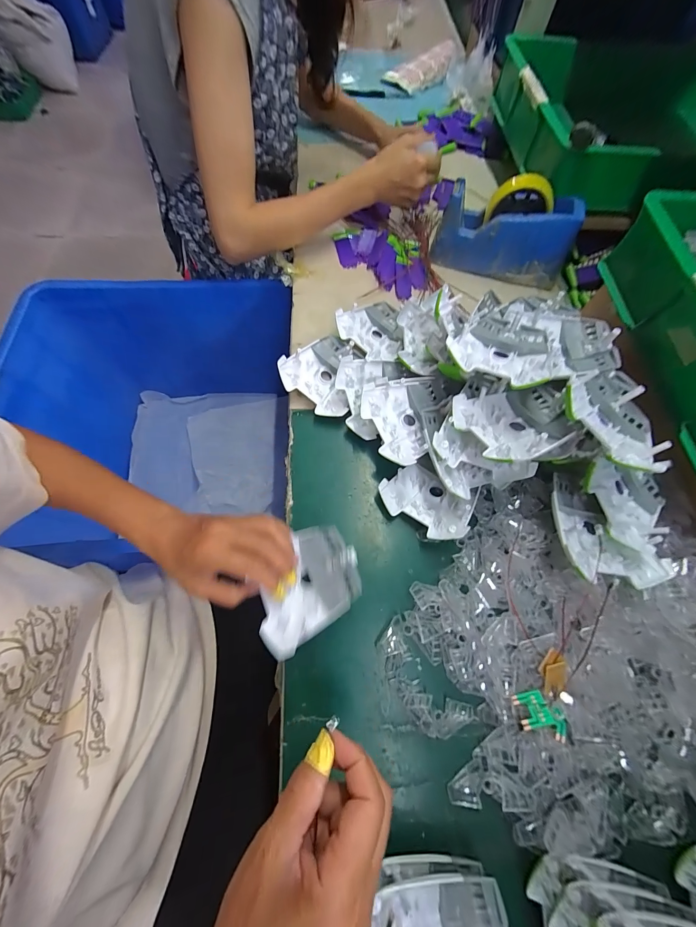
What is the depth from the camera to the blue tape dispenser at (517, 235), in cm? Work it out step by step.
Edges: (440, 223), (573, 245)
Real span across the line of sight ≈ 20.4 cm
Span in pixels = √((573 - 440)² + (245 - 223)²) = 135 px
Focal length ≈ 310 px
Depth = focal length × real span / span in pixels = 310 × 20.4 / 135 = 46.8 cm
